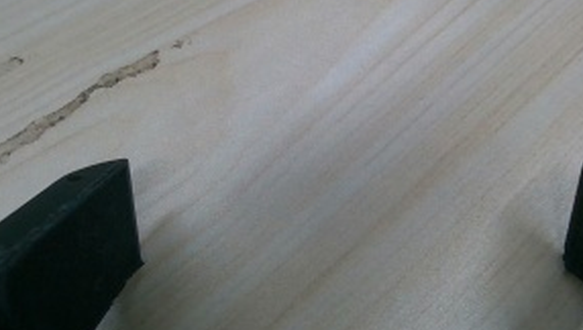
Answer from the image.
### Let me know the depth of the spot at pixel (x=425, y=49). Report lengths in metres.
0.119 meters.

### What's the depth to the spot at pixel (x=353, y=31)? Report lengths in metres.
0.122 meters.

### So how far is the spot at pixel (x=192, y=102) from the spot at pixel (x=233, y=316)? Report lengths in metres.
0.054 meters.

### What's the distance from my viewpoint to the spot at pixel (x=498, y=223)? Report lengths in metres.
0.099 meters.

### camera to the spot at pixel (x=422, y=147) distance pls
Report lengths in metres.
0.107 meters.

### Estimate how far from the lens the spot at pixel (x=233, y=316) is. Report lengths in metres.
0.093 meters.

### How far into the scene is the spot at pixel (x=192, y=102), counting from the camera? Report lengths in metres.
0.114 meters.

